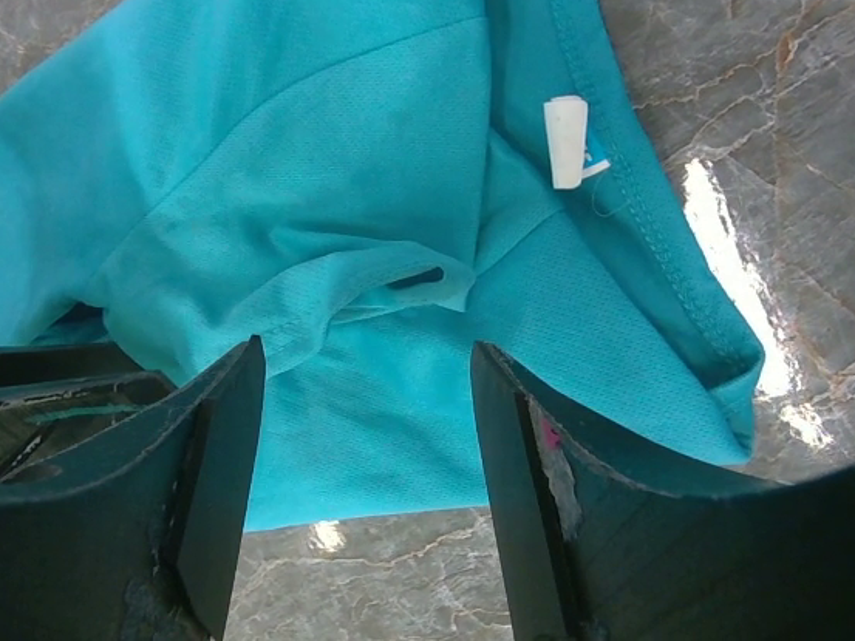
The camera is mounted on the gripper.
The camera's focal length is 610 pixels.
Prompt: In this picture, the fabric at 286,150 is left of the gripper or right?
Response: Left.

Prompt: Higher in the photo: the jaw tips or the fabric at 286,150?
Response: The fabric at 286,150.

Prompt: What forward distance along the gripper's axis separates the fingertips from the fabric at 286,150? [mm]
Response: Roughly 81 millimetres.

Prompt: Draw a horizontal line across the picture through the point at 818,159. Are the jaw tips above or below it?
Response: Below.

